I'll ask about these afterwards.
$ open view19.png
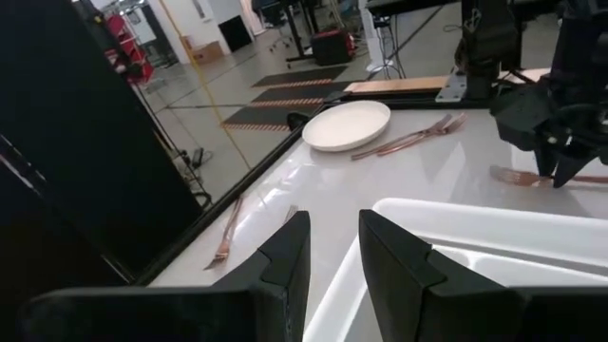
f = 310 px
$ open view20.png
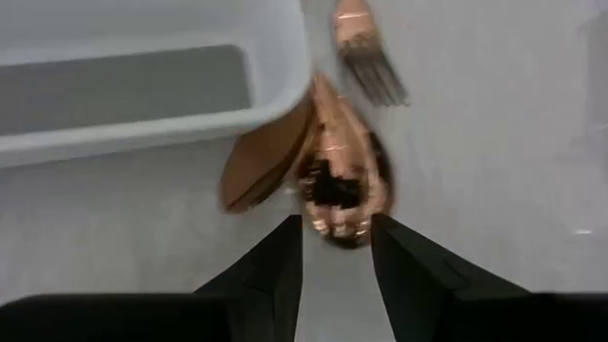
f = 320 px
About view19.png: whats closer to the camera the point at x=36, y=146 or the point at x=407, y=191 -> the point at x=407, y=191
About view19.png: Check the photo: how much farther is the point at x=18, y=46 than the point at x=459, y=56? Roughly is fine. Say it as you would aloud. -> five hundred thirty millimetres
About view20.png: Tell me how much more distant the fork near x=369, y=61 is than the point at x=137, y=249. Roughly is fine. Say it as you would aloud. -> thirty millimetres
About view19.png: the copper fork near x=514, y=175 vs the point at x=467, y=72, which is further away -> the point at x=467, y=72
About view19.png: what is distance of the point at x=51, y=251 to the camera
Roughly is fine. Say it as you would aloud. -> one thousand two hundred seventeen millimetres
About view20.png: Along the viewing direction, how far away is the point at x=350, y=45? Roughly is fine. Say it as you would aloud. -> one hundred fifty-one millimetres
